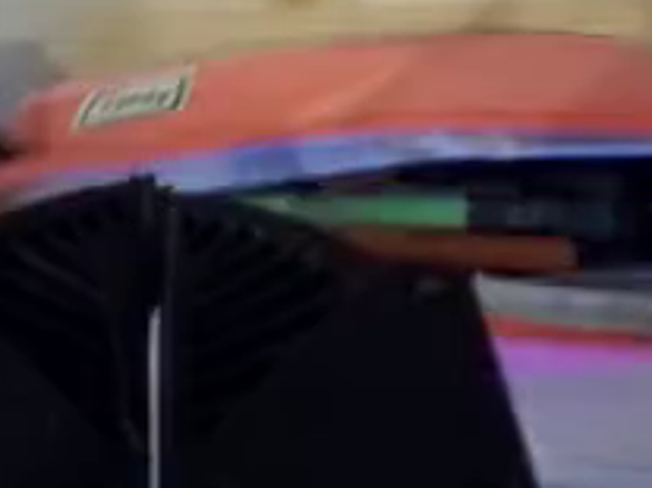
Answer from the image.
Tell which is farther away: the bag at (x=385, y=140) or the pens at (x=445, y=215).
the pens
